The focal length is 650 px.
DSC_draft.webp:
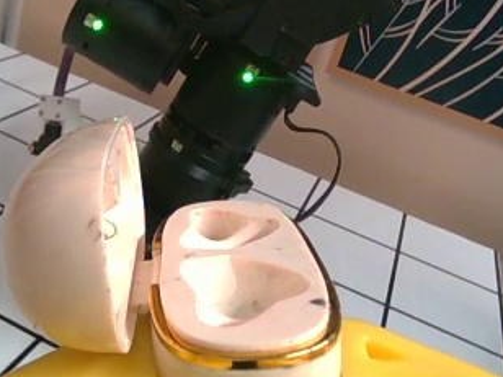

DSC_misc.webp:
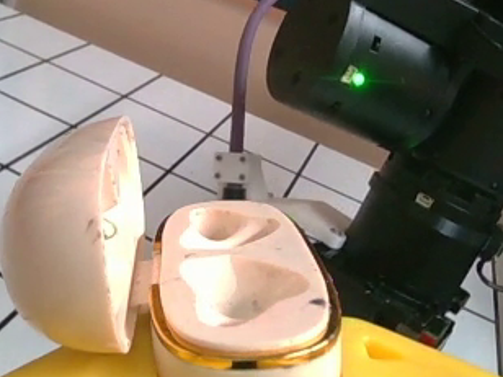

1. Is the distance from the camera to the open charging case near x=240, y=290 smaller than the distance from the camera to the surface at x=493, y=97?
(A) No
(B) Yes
B
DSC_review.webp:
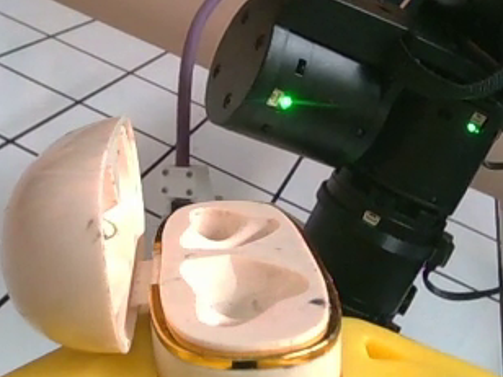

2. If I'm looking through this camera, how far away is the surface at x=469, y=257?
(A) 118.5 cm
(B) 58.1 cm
B
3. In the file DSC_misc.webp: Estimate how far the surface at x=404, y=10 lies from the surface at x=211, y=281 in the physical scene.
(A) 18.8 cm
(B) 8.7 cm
A
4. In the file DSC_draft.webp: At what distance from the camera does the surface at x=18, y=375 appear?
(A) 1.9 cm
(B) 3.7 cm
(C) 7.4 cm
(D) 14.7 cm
C
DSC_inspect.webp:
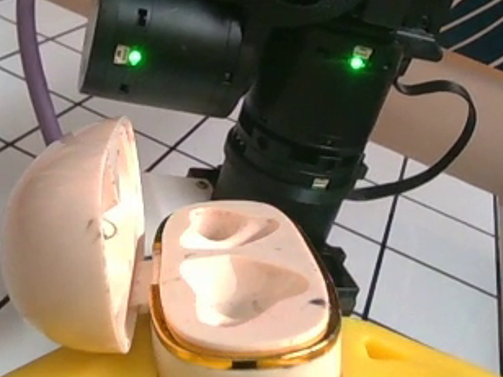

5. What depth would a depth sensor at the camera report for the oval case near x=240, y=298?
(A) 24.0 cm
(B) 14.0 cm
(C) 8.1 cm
C
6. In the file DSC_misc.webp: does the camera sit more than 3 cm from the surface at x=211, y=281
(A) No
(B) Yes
B
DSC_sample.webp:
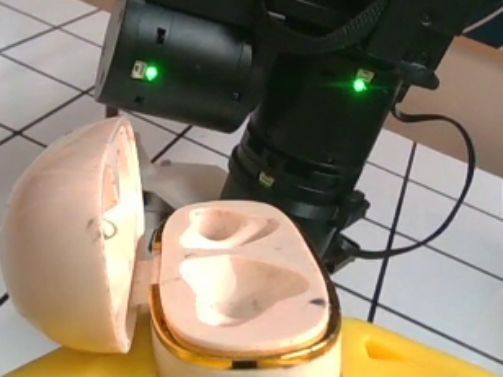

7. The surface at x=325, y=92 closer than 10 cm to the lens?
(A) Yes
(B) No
B
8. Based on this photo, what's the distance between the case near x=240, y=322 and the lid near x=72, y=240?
2.1 cm
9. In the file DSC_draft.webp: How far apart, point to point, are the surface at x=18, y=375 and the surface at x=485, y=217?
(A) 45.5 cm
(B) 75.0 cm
B
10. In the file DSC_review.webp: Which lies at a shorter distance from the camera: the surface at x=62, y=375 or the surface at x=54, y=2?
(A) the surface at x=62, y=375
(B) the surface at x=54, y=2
A
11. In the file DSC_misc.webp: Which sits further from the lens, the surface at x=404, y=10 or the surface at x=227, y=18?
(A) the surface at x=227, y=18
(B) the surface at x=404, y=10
A
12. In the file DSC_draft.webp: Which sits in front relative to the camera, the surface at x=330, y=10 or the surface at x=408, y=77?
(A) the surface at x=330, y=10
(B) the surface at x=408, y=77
A
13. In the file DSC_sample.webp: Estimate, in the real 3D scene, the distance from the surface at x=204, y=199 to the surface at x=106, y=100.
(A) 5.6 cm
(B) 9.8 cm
B
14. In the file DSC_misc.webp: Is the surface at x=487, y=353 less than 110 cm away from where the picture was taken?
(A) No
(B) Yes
B
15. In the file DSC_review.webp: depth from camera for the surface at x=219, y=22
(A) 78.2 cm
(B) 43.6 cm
A
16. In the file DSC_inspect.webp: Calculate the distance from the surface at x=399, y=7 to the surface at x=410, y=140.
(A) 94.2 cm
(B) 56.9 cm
B
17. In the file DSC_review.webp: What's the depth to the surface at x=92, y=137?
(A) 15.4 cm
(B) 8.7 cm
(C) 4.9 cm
B
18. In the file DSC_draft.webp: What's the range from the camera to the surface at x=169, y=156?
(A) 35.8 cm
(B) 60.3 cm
A
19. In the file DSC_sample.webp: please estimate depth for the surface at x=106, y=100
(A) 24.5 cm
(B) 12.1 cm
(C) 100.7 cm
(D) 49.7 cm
A
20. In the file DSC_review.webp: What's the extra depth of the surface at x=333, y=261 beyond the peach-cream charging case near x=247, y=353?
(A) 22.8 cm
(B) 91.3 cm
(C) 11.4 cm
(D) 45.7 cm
A
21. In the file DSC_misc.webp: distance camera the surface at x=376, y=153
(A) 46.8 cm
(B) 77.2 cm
B
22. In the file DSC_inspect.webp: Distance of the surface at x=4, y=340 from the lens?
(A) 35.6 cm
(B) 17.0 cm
A
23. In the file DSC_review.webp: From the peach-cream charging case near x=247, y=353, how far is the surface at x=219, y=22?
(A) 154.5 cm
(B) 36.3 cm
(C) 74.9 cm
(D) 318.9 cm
C
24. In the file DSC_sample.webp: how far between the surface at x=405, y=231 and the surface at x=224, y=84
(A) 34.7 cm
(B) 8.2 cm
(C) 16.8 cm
A
